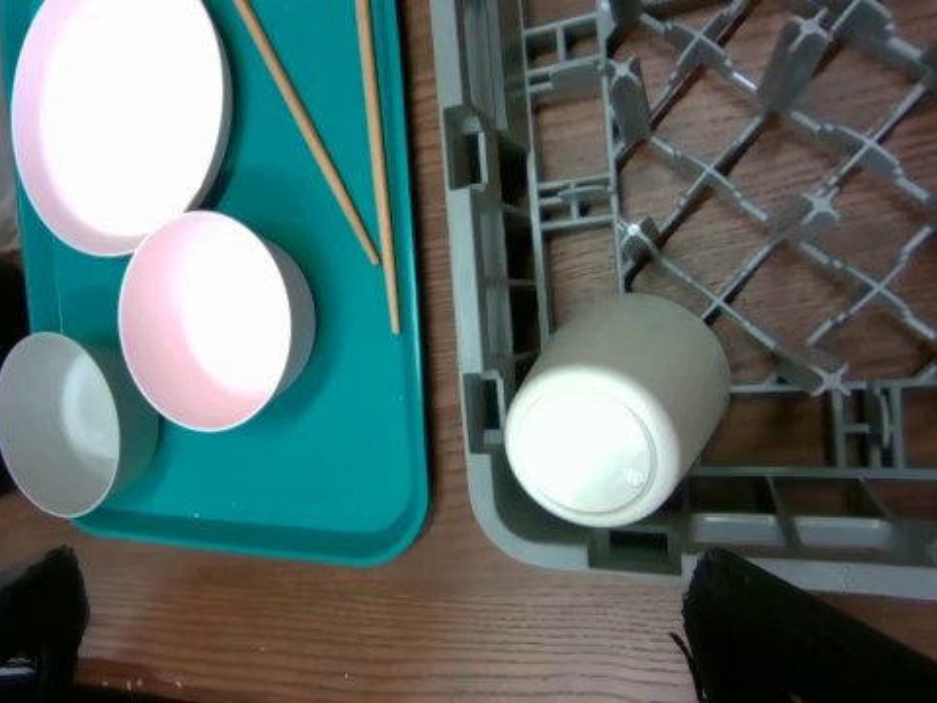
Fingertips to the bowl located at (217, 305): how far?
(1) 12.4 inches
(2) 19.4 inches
(1)
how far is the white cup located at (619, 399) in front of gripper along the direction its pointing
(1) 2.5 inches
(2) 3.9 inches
(2)
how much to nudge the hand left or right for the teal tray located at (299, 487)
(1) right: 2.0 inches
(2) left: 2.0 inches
(2)
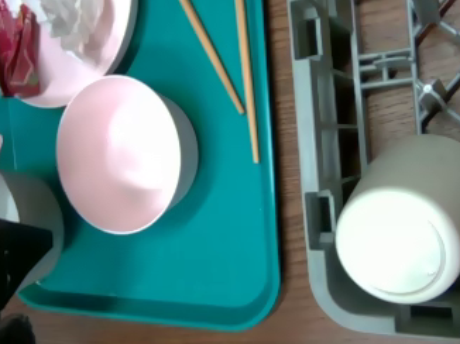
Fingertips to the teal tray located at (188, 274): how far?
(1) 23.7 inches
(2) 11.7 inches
(2)
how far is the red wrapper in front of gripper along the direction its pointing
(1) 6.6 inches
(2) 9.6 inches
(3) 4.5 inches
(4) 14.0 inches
(4)
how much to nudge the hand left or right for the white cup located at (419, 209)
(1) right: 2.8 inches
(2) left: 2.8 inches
(1)
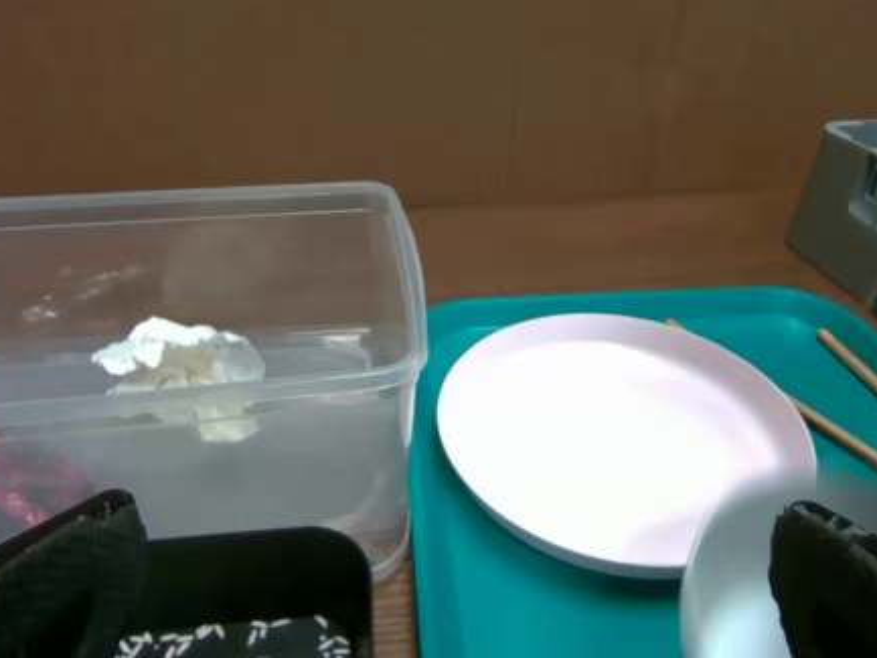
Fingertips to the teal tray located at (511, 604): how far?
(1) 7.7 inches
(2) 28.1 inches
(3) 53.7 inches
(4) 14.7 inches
(1)
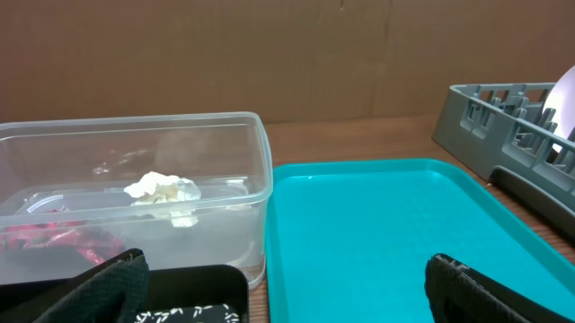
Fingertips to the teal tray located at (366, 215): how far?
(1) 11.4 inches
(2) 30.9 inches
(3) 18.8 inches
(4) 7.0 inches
(1)
